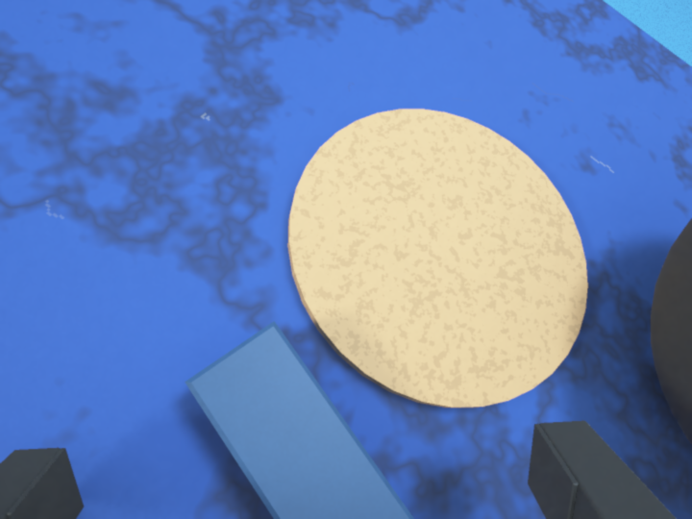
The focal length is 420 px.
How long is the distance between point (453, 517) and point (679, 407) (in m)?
0.064

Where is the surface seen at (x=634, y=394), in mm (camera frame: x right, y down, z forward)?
(89, 41, 130)

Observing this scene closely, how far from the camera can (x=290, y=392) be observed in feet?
0.304

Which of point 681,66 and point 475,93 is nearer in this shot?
point 475,93

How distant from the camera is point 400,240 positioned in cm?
12.6

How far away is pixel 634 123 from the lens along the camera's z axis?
0.174 meters

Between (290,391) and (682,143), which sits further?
(682,143)

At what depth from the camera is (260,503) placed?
9.8cm

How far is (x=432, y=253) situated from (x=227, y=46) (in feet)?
0.315

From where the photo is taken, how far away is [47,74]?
123 millimetres

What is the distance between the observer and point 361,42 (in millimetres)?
155

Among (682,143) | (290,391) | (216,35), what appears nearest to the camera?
(290,391)

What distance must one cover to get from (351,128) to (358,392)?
0.081m

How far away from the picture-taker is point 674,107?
0.604 feet

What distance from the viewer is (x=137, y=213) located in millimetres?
115

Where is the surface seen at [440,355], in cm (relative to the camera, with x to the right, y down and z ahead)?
(2.6, 2.6, 11.6)

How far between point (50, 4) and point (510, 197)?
158mm
